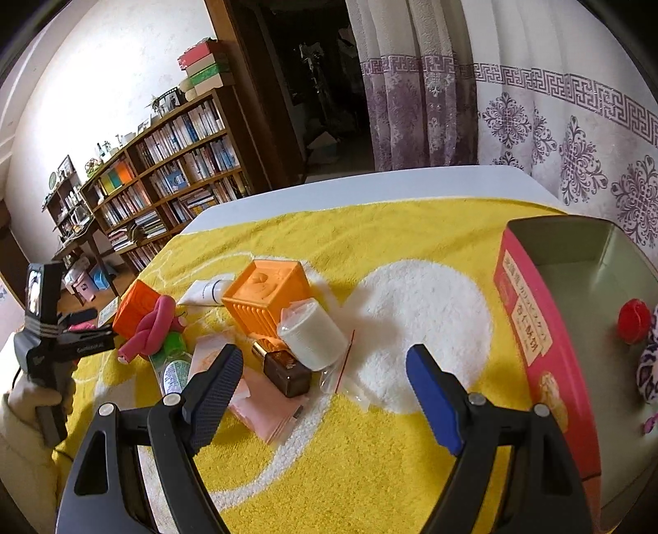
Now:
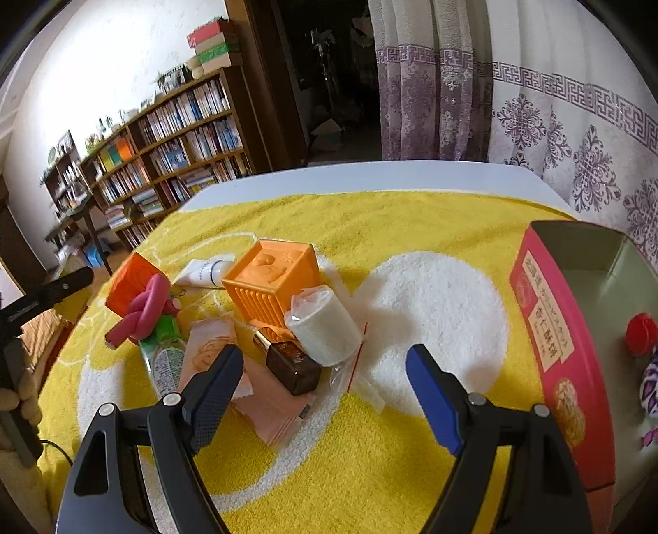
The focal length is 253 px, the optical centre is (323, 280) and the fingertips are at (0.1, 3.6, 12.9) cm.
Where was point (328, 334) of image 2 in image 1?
[314, 341]
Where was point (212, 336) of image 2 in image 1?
[215, 349]
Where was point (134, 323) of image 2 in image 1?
[144, 340]
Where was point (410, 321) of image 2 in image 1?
[395, 326]
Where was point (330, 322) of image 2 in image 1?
[316, 330]
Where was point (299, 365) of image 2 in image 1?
[291, 371]
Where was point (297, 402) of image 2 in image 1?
[291, 404]
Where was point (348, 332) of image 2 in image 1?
[333, 339]
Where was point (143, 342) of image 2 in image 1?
[153, 357]
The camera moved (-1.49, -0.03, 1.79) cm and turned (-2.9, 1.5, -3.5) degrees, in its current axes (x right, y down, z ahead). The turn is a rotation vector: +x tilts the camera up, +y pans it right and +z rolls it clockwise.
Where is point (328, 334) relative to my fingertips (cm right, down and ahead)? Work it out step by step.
In image 1: (314, 341)
Lens distortion: small
Corrected for the turn = (314, 341) rotated by (2.9, -1.5, 3.5) degrees = (304, 327)
Disparity in x = 304 - 328 = -24 px
Pixels from centre = 304 - 323 = -19 px
Depth = (focal length · move right - pixels from centre · move ahead) / disparity = (253 · (-1.49) - (-19) · 1.79) / (-24) = (-376.97 - (-34.01)) / (-24) = -342.96 / (-24) = 14.3 cm
Right of the camera = (x - centre x) · depth / focal length = (328 - 323) · 14.3 / 253 = 0.3 cm
Down from the camera = (y - centre y) · depth / focal length = (334 - 280) · 14.3 / 253 = 3.1 cm
Offset = (right, down, depth) - fingertips = (0.3, 3.1, 14.3) - (0.1, 3.6, 12.9) = (0.2, -0.5, 1.4) cm
Would closing now pinch that exact spot? maybe
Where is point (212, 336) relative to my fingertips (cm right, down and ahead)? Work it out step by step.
In image 1: (215, 349)
Lens distortion: small
Corrected for the turn = (215, 349) rotated by (2.9, -1.5, 3.5) degrees = (205, 329)
Disparity in x = 205 - 212 = -7 px, too small to triangulate
Depth ≈ 17.4 cm
Right of the camera ≈ -8.4 cm
Down from the camera ≈ 4.3 cm
Offset = (right, down, depth) - fingertips = (-8.4, 4.3, 17.4) - (0.1, 3.6, 12.9) = (-8.5, 0.7, 4.5) cm
Would closing now pinch that exact spot? no
